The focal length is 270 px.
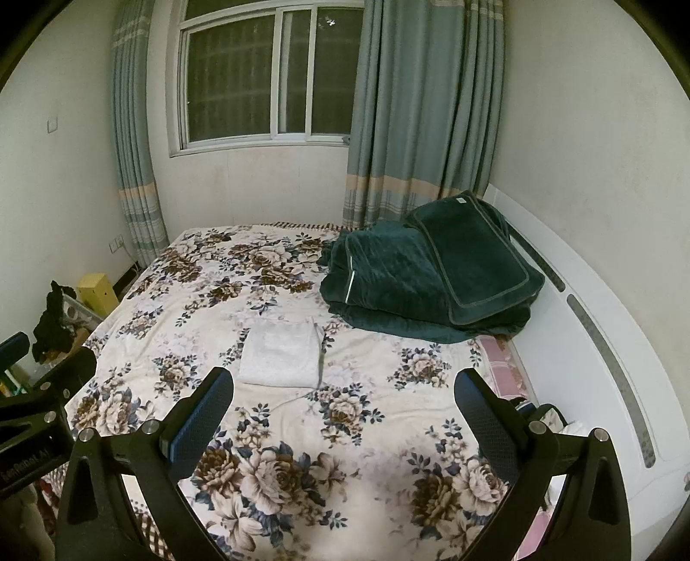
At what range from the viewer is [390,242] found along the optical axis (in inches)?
41.46

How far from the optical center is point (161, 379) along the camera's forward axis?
27.59 inches

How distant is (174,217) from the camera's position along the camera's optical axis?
1790 mm

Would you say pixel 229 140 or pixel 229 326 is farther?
pixel 229 140

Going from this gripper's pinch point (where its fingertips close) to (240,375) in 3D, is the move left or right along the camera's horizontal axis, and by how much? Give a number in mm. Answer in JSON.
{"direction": "left", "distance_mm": 329}

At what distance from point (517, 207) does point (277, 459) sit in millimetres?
1479

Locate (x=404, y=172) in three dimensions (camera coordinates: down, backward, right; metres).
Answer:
(-0.728, -1.465, 0.376)

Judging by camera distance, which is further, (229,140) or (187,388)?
(229,140)

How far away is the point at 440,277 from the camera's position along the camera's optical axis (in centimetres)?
95.4

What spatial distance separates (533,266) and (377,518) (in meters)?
1.112

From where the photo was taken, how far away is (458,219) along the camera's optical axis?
1072 millimetres

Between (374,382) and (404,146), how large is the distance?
1311 mm

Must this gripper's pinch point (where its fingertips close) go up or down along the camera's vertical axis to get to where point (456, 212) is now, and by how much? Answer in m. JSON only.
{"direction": "up", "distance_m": 0.404}

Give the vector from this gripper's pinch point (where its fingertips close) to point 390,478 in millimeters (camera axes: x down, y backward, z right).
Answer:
(455, -432, 123)

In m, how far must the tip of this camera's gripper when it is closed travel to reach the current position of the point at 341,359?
0.760

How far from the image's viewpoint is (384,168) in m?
1.487

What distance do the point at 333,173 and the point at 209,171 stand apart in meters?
0.899

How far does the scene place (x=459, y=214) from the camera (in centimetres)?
109.0

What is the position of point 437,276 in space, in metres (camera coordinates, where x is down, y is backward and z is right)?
(-0.058, -0.958, 0.359)

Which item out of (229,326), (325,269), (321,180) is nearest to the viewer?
(229,326)

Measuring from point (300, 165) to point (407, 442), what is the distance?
5.261ft

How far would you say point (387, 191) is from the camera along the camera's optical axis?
1.586m

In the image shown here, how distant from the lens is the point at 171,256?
1282mm

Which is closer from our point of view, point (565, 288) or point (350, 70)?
point (565, 288)

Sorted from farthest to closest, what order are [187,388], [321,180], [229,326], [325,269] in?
[321,180], [325,269], [229,326], [187,388]

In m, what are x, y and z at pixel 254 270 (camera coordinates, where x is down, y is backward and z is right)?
(-0.103, -1.202, -0.420)

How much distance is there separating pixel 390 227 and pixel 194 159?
1498 millimetres
